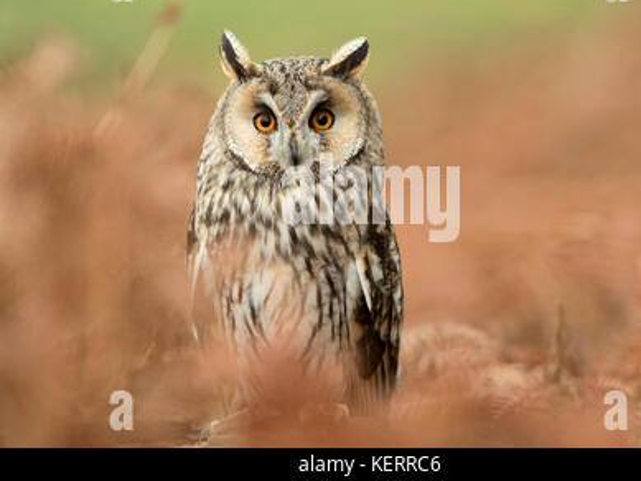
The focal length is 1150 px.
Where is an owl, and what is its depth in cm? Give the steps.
Pixel: (284, 252)
Opposite edges: (277, 58), (350, 404)
Size in pixels = sqrt((350 - 277)^2 + (404 - 58)^2) = 354 px
Real size: about 28.0 cm
Depth = focal length * real size / size in pixels = 1150 * 28.0 / 354 = 91.0 cm
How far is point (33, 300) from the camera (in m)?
0.585
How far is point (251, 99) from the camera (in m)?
0.891
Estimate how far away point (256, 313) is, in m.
0.901
